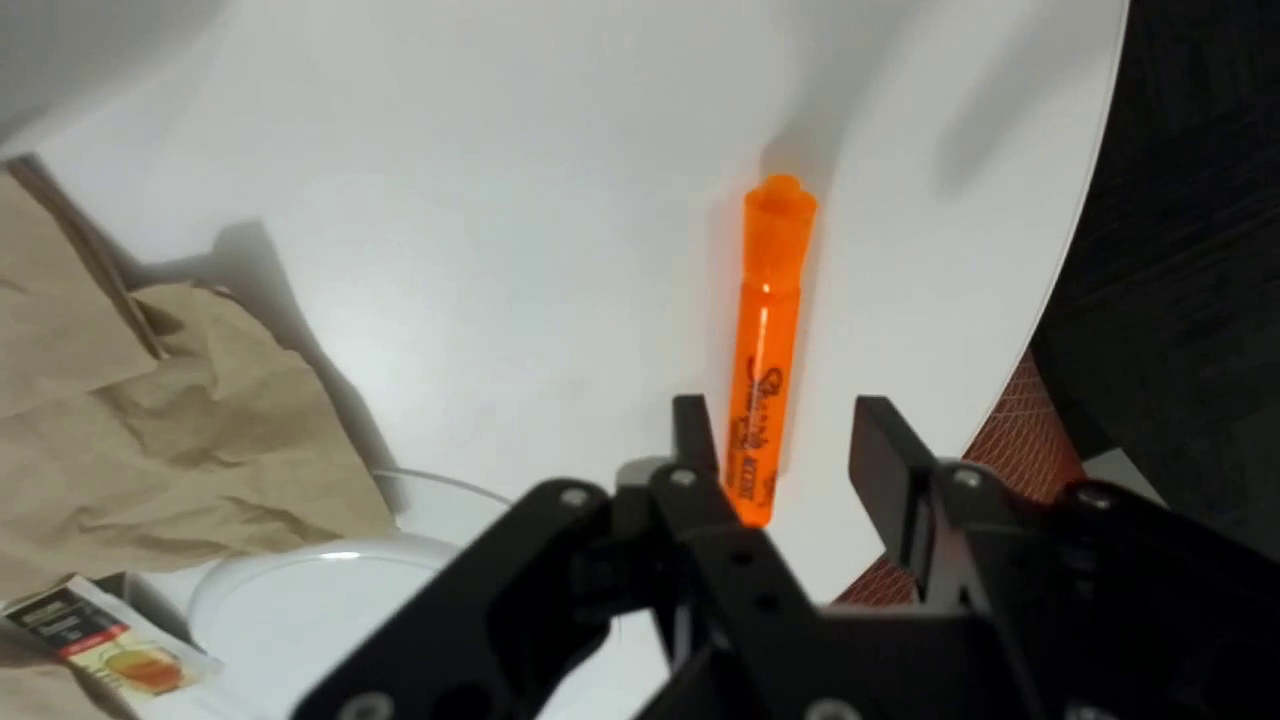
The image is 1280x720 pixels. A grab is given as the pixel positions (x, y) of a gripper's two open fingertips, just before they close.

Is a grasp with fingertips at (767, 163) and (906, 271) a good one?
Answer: No

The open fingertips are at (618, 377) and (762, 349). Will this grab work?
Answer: No

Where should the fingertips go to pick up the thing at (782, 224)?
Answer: [[694, 340], [819, 338]]

